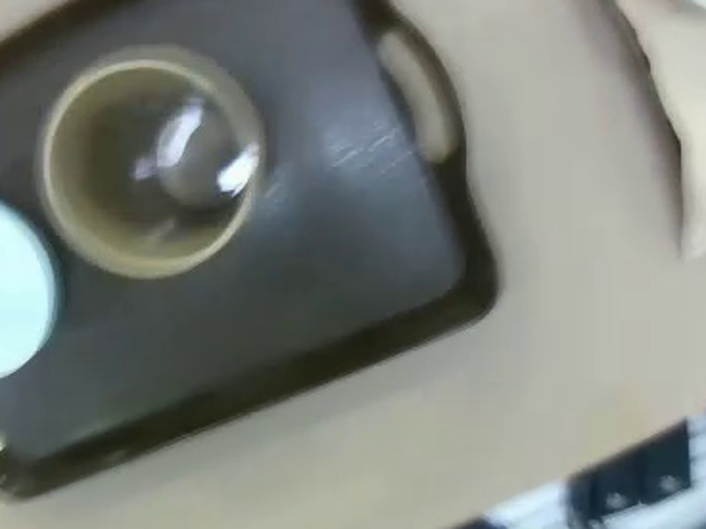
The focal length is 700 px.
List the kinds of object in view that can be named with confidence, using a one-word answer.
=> Tray
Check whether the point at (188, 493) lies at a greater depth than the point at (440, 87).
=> yep
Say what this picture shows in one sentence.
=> A dark tray on a beige surface holds a round, clear container with a yellowish rim, with a pale blue round object at the left edge.
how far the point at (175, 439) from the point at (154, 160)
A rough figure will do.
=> 0.18 metres
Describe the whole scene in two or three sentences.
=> A blurry view from above shows a dark tray with a handle opening, lying at an angle on a beige surface. On it is a round, see-through container with a yellowish rim and bright reflections, and part of a pale blue round object shows at the left edge. A pale shape is at the top right, and something dark and whitish is at the bottom right.
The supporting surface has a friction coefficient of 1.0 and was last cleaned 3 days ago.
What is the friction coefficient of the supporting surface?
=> It is 1.0.
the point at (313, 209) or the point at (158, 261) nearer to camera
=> the point at (158, 261)
